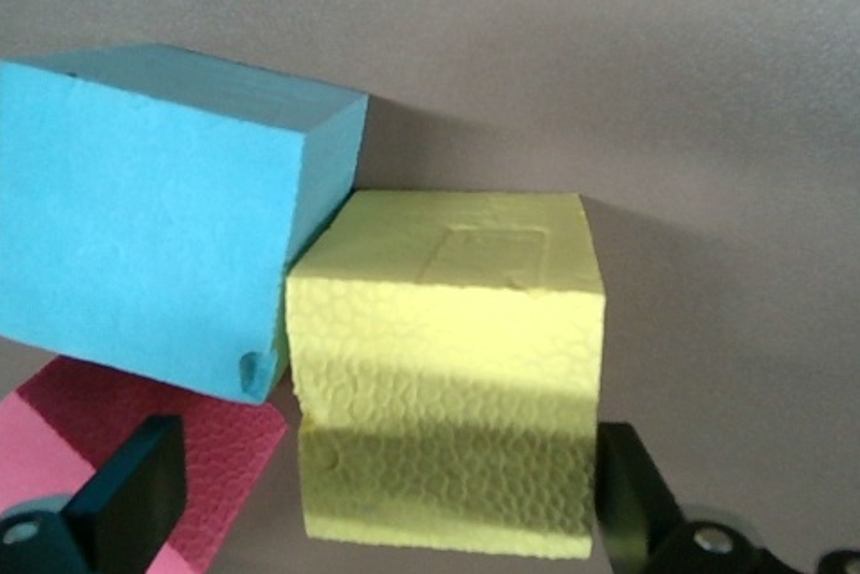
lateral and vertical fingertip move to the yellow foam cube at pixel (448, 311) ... Right: 1.3cm; up: 4.4cm
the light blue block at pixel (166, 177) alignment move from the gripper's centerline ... Left: 4.0cm; up: 6.8cm
